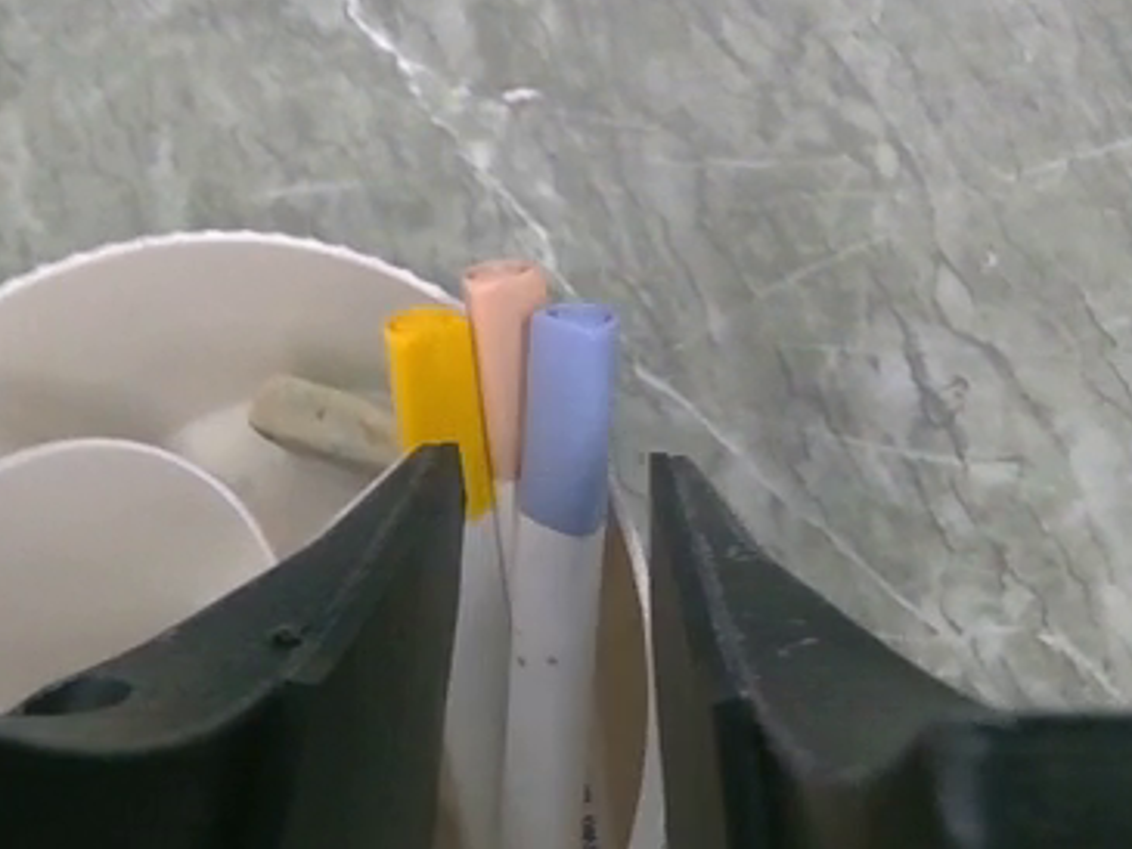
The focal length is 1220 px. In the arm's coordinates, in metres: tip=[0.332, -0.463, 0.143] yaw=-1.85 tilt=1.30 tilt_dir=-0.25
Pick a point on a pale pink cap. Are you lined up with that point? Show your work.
Pale pink cap: pixel (500, 289)
Spot straight below the gripper: (572, 510)
Error right in the picture ≈ -0.009 m
Error up in the picture ≈ 0.028 m
Picture right, in the arm's axes = (cos(yaw), sin(yaw)) = (cos(-1.85), sin(-1.85)) = (-0.276, -0.961)
Picture up, in the arm's axes = (-sin(yaw), cos(yaw)) = (0.961, -0.276)
Move = error right · picture right + error up · picture up = -0.009 · (-0.276, -0.961) + 0.028 · (0.961, -0.276) = (0.029, 0.001) m
Target = tip + move = (0.332, -0.463) + (0.029, 0.001) = (0.361, -0.462) m
Distance to move = √(0.029² + 0.001²) = 0.029 m
Lined up (within 0.02 m)? 0.029 ≥ 0.02, so no
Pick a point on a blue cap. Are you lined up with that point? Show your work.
Blue cap: pixel (569, 342)
Spot straight below the gripper: (572, 510)
Error right in the picture ≈ 0.001 m
Error up in the picture ≈ 0.019 m
Picture right, in the arm's axes = (cos(yaw), sin(yaw)) = (cos(-1.85), sin(-1.85)) = (-0.276, -0.961)
Picture up, in the arm's axes = (-sin(yaw), cos(yaw)) = (0.961, -0.276)
Move = error right · picture right + error up · picture up = 0.001 · (-0.276, -0.961) + 0.019 · (0.961, -0.276) = (0.018, -0.006) m
Target = tip + move = (0.332, -0.463) + (0.018, -0.006) = (0.350, -0.469) m
Distance to move = √(0.018² + (-0.006)²) = 0.019 m
Lined up (within 0.02 m)? 0.019 < 0.02, so yes
